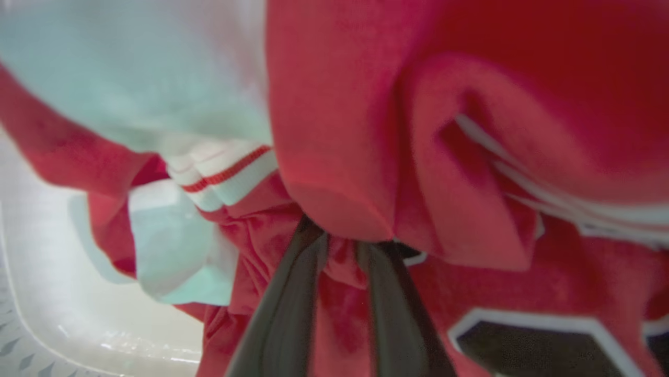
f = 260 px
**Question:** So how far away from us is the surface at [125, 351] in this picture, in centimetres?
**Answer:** 12.0 cm.

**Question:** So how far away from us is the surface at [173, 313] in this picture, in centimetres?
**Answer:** 12.7 cm.

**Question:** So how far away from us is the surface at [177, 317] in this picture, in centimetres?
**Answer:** 12.8 cm.

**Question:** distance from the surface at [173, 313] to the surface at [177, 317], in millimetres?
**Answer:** 3 mm.

